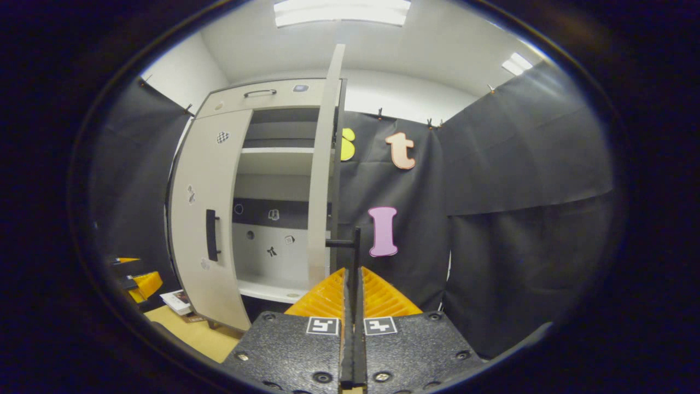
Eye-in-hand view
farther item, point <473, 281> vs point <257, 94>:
Point <473, 281>.
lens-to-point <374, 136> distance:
0.941 metres.
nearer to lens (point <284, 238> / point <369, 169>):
Point <284, 238>.
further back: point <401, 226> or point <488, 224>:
Point <401, 226>.
